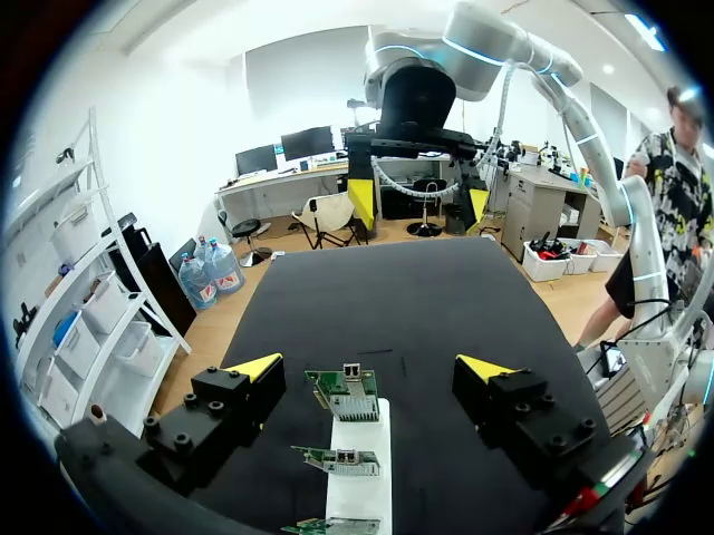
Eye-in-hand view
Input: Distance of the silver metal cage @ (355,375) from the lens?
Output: 19.7 centimetres
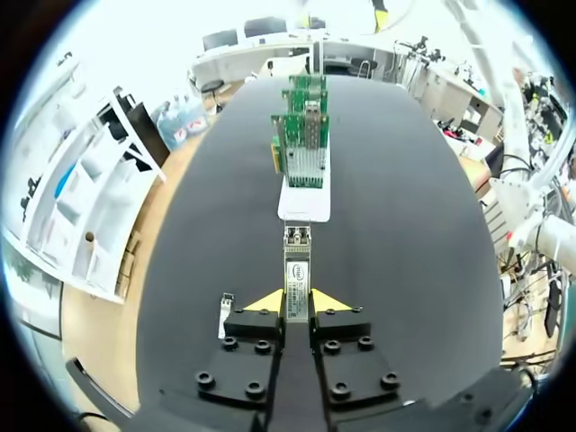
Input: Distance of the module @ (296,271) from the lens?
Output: 11.9 centimetres
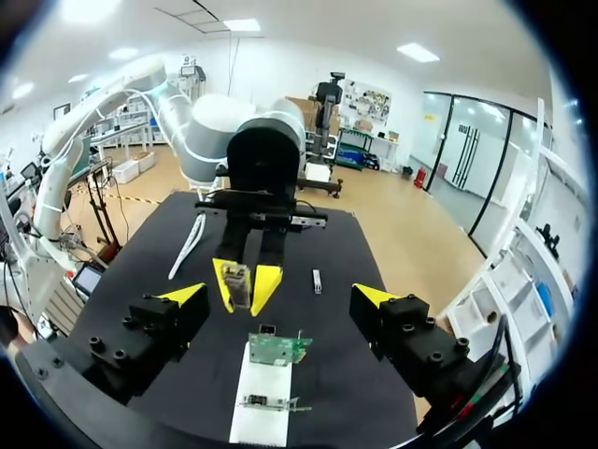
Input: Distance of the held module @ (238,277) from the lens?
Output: 12.1 centimetres
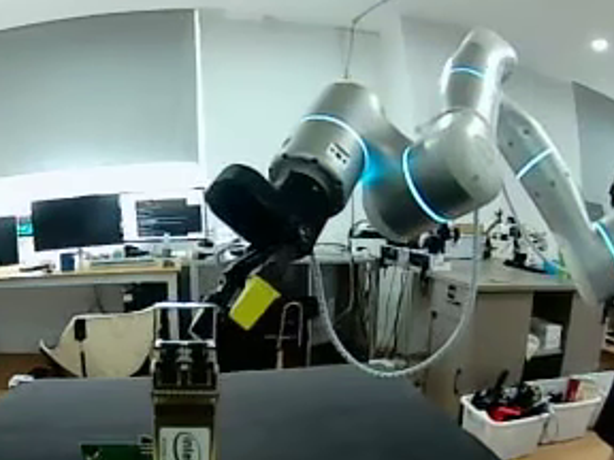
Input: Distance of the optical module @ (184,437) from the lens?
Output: 10.8 centimetres
